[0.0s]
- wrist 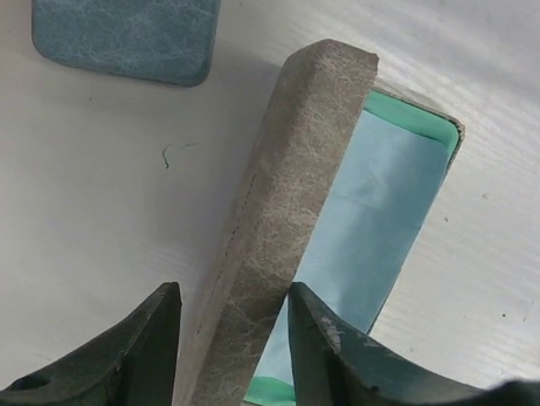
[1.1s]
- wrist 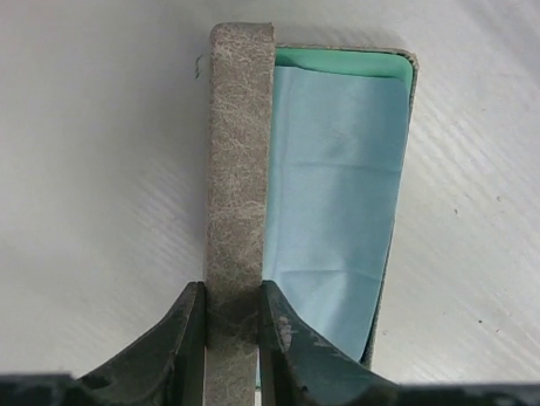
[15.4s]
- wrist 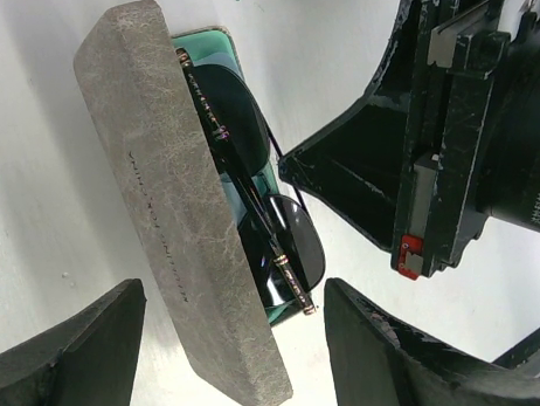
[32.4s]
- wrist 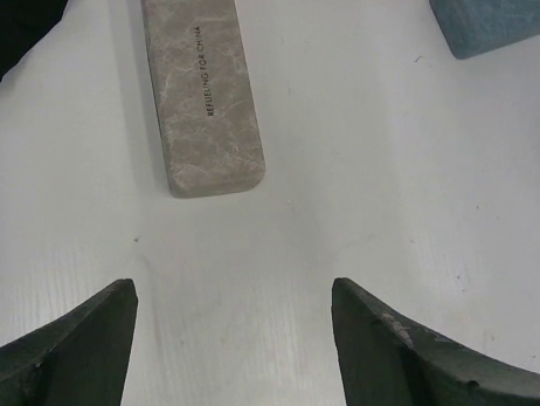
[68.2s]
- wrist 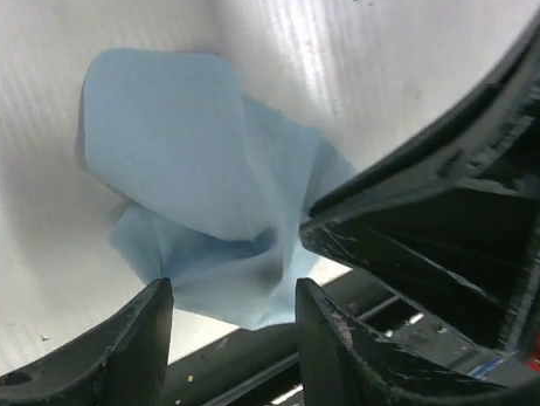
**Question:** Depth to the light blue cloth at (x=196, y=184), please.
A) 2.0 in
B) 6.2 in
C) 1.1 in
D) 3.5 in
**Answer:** B

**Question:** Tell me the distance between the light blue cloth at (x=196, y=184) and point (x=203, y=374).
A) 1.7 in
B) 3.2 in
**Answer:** B

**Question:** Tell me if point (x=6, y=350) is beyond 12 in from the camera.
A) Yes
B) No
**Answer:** B

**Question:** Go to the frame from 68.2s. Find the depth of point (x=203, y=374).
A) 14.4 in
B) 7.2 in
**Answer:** B

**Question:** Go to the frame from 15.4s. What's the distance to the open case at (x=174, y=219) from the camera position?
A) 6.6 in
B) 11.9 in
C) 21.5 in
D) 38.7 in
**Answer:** A

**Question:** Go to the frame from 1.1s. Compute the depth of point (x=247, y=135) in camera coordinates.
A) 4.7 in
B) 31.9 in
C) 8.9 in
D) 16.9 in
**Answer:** A

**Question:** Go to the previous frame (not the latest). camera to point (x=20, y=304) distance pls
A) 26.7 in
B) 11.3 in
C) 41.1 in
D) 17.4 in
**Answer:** B

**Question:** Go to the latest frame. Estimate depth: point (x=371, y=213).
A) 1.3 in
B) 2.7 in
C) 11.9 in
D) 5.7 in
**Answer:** D

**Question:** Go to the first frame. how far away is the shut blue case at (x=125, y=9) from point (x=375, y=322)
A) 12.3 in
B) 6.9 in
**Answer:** B

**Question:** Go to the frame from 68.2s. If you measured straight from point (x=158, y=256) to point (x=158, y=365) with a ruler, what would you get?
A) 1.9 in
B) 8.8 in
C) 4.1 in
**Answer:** A

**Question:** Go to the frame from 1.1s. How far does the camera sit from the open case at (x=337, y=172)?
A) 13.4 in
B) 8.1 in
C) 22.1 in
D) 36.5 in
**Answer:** B

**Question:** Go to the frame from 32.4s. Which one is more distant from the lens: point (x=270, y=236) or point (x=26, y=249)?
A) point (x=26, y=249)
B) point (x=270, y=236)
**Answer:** B

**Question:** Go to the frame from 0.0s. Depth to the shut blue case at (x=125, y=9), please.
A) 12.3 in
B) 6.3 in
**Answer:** B

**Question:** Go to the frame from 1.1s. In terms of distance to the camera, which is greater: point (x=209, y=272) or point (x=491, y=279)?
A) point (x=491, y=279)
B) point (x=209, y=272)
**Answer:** A

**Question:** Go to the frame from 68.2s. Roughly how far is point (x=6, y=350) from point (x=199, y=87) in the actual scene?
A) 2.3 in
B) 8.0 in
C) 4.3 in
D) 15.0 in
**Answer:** C

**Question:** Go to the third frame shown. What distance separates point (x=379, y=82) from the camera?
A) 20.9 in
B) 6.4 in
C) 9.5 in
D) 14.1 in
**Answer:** B

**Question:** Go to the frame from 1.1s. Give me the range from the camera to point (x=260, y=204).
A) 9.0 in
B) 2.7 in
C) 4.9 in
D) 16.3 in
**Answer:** C

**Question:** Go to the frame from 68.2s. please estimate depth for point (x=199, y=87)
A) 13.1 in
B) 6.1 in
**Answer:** B

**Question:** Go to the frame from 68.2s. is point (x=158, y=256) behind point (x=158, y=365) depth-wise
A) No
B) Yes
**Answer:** B

